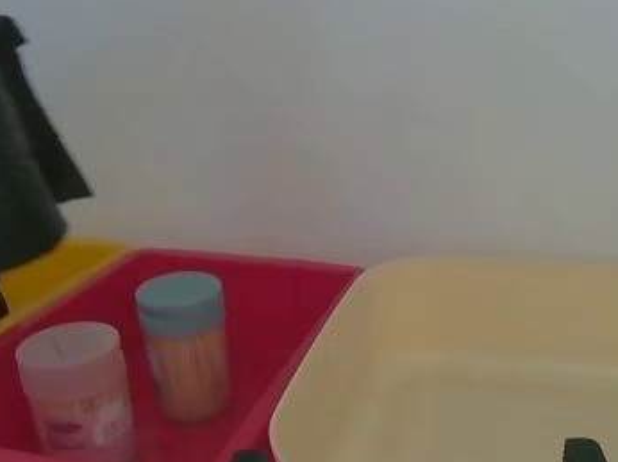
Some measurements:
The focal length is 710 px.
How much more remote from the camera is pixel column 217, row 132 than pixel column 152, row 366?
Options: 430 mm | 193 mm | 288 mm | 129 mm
129 mm
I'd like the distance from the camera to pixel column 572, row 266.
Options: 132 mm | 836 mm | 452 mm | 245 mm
452 mm
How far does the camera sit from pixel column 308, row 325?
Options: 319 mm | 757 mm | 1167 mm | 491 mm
491 mm
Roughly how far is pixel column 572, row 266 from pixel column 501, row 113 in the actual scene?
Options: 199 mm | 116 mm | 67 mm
116 mm
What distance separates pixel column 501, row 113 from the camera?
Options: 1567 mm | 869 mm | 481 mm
481 mm
